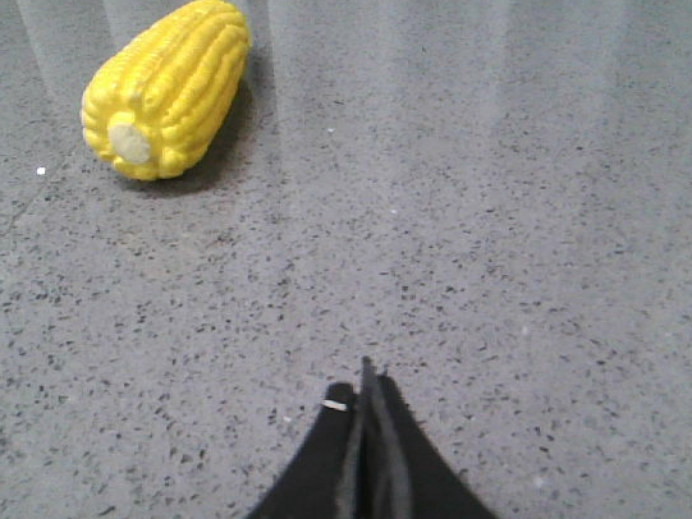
1. What's the camera's distance to the corn seen at 179,86 in cm? Return JSON.
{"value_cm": 25.5}
2. Next: depth of point 417,19 minus depth of point 45,517. In cm, please. Return JSON.
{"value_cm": 31.3}
3. In the actual world, the corn seen at 179,86 is how far from point 417,19 in cm? Return JSON.
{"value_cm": 26.1}
4. Say the depth of point 145,56. In cm, please. Return JSON.
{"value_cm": 26.1}
5. Point 63,316 from point 687,270, distance in cm? Return JSON.
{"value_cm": 21.0}
